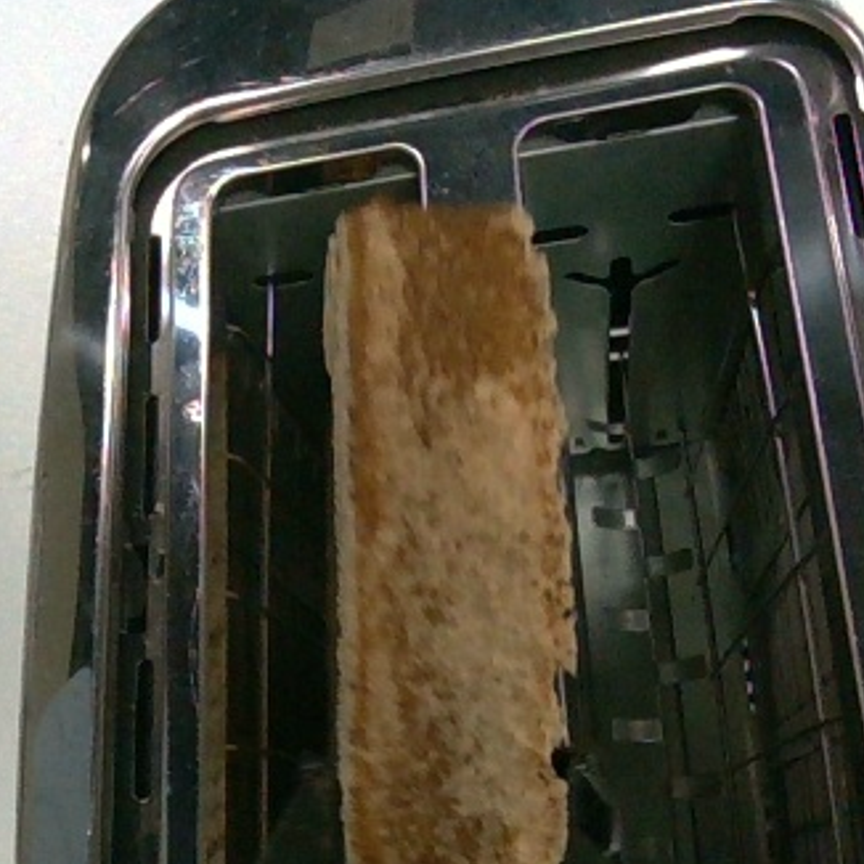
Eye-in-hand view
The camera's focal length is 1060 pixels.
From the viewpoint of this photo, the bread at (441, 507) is 8.3 cm away.
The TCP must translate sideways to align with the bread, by 0.4 cm to the right.
